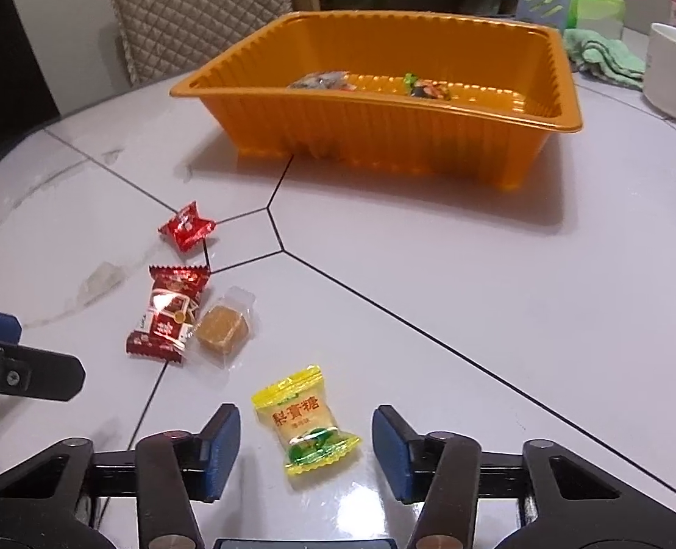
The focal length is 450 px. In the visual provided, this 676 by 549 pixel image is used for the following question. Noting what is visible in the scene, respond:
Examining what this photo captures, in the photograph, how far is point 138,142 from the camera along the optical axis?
0.397 m

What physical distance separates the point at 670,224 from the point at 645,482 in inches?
7.47

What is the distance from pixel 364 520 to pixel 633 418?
0.131m

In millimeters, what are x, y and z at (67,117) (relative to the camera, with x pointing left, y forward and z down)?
(349, 499, -214)

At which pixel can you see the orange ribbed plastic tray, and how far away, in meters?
(386, 128), 0.277 meters

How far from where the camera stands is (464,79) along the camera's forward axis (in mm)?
398

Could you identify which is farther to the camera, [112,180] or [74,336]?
[112,180]

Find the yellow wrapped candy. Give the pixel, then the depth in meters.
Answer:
(303, 421), 0.161 meters

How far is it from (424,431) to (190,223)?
0.181 m

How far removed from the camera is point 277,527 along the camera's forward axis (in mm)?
158

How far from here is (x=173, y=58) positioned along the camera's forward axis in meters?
0.997

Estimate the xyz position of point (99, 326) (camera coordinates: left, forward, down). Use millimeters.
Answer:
(139, 240, 29)

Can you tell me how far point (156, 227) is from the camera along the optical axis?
0.976ft

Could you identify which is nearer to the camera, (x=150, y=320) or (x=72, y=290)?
(x=150, y=320)

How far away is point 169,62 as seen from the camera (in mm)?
1000

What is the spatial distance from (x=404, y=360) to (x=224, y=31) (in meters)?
1.063

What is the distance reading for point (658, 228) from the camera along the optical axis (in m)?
0.253

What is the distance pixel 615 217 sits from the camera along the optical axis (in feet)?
0.864

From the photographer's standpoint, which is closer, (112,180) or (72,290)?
(72,290)
